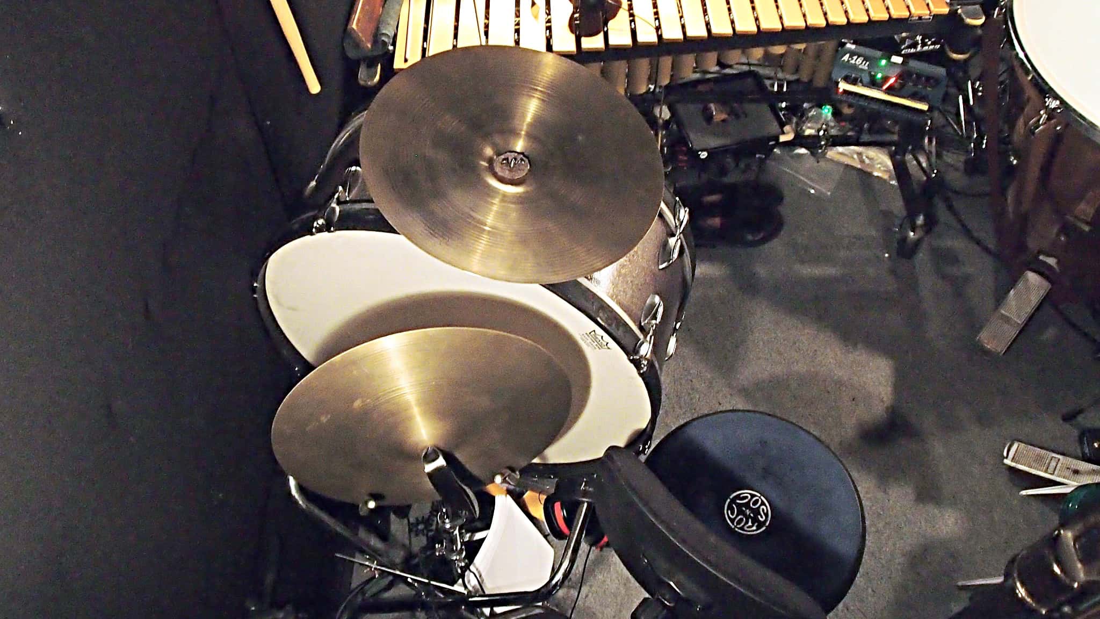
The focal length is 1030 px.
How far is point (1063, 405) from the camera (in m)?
2.062
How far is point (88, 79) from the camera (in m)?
1.206
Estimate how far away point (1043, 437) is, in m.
2.022
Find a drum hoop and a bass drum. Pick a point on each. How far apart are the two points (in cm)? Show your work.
Drum hoop: at (565, 291), depth ≈ 134.9 cm
Bass drum: at (420, 290), depth ≈ 142.5 cm
Gap across the image ≈ 19.9 cm
Depth gap = 142.5 - 134.9 = 7.6 cm
Straight-line distance = sqrt(gap across the image^2 + depth gap^2) = sqrt(19.9^2 + 7.6^2) = 21.3 cm
